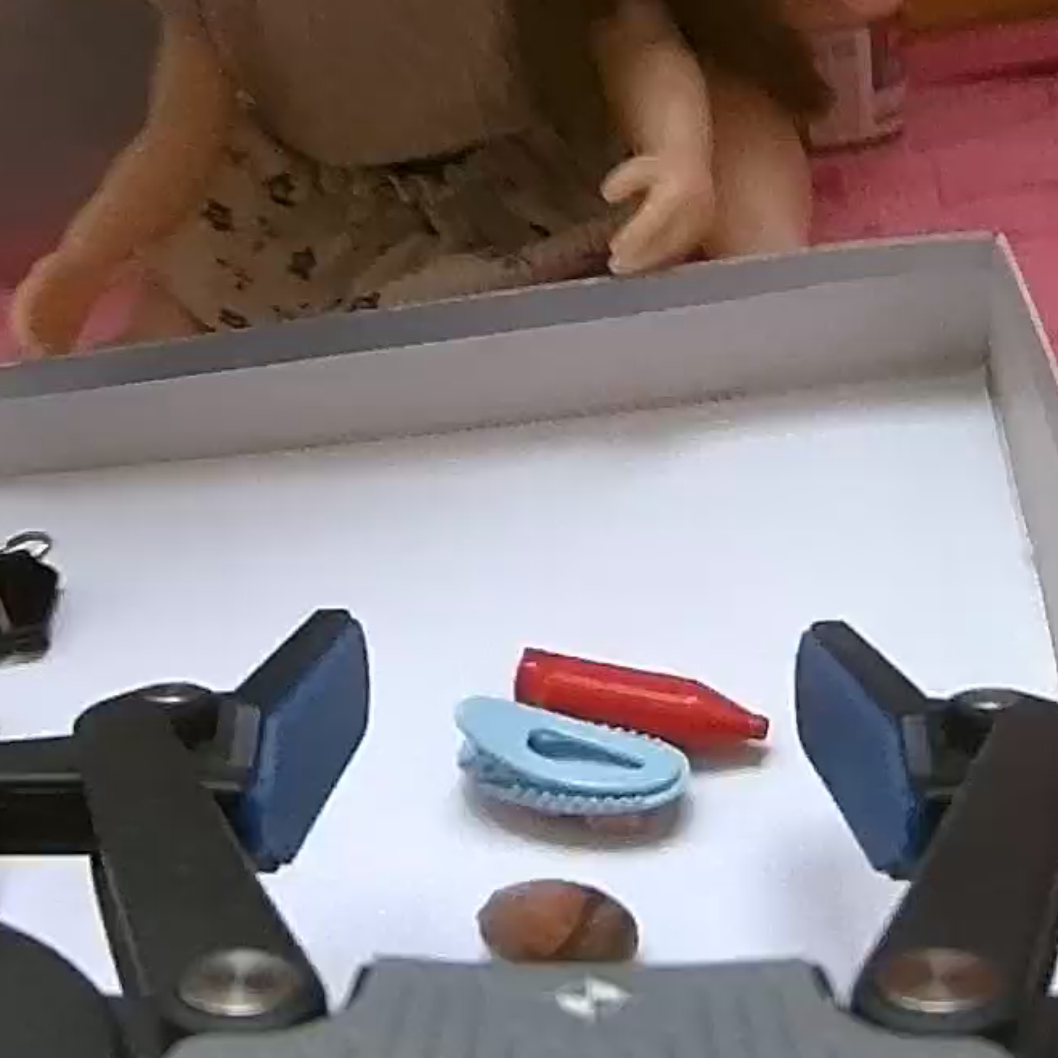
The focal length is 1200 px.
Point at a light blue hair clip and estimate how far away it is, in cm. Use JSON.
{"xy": [569, 766], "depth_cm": 18.7}
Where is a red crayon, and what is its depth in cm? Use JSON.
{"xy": [633, 697], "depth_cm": 19.4}
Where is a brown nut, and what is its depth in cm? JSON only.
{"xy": [556, 922], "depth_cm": 16.3}
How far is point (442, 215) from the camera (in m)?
0.313
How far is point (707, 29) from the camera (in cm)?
27.4
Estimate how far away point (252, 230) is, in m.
0.326
